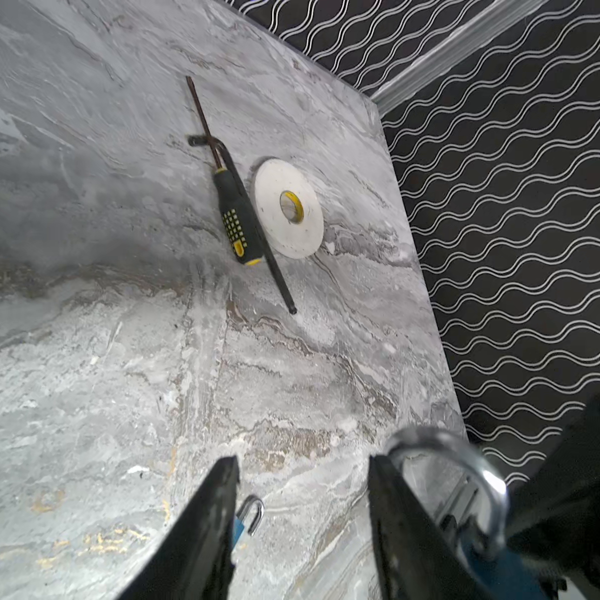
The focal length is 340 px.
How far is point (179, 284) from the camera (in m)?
0.29
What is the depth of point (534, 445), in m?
0.60
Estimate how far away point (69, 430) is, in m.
0.21
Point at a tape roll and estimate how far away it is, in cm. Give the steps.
Pixel: (286, 198)
Endpoints: (271, 159), (304, 256)
Size in the image = sqrt((304 - 271)**2 + (256 - 159)**2) = 102 px
True size ~ 11.9 cm
Distance from the camera = focal length * true size / size in the image = 340 * 11.9 / 102 = 39.7 cm
